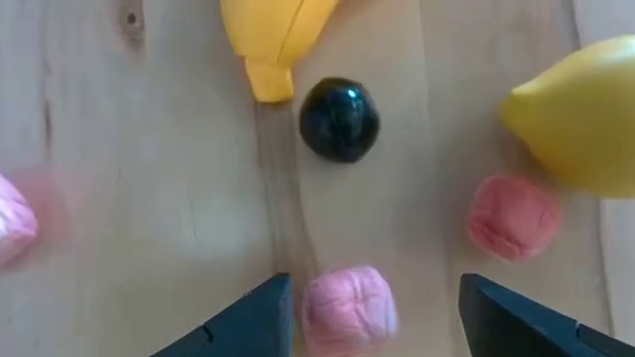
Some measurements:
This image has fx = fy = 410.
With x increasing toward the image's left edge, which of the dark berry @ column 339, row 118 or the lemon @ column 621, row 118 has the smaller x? the lemon
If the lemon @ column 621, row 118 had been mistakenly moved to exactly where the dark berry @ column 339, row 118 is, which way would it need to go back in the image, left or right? right
